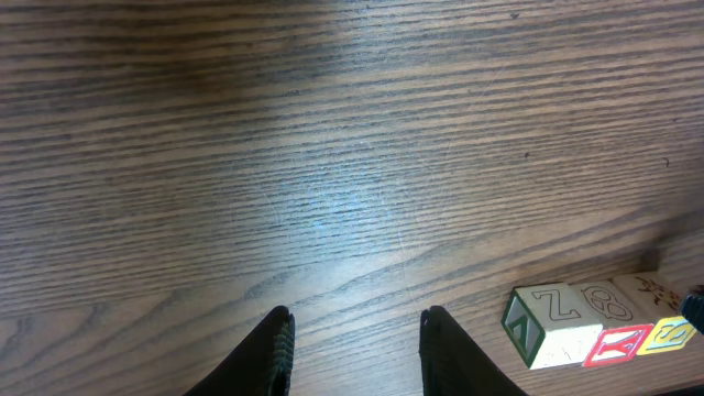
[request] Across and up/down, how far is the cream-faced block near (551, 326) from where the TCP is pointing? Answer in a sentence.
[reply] The end effector points straight at the cream-faced block near (551, 326) after shifting 3.7 inches to the right and 2.2 inches down.
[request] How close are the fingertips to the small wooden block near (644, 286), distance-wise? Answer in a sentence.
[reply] The Euclidean distance from the gripper fingertips to the small wooden block near (644, 286) is 7.3 inches.
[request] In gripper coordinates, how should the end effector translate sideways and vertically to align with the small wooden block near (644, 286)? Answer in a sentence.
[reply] To line the gripper up with the small wooden block near (644, 286) in its own frame, it should move 6.2 inches to the right and 2.2 inches down.
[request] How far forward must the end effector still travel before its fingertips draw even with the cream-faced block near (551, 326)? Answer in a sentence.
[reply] Along where the gripper points, the separation between its tips and the cream-faced block near (551, 326) is 2.1 inches.
